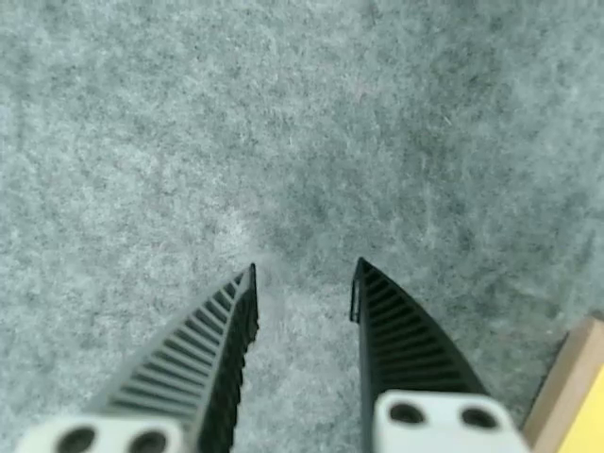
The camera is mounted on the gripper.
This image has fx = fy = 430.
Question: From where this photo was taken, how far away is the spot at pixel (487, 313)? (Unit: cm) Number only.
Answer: 15.8

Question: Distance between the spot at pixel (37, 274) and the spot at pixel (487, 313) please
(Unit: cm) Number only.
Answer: 15.9

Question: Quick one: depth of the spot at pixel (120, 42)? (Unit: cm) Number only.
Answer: 13.1

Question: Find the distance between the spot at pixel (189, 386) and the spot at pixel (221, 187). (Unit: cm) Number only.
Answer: 7.3

